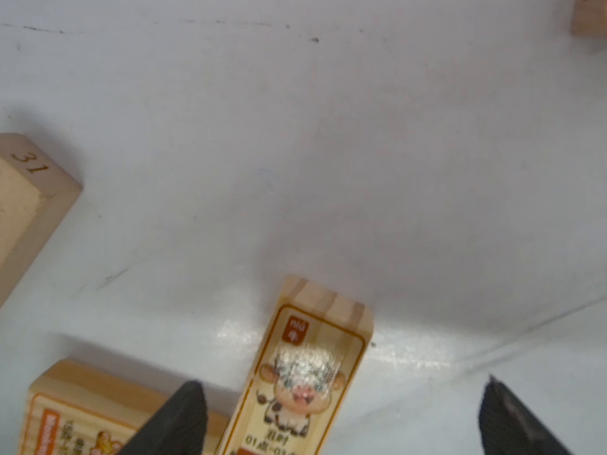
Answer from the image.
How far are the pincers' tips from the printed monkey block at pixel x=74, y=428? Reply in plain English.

I estimate 0.087 m.

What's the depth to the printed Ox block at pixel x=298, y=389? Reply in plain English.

It's about 0.111 m away.

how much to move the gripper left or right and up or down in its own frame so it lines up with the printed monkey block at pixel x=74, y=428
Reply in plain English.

Move 0.082 m left and 0.027 m down.

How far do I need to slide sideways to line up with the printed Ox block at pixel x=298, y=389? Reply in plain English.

Best guess: 0.011 m left.

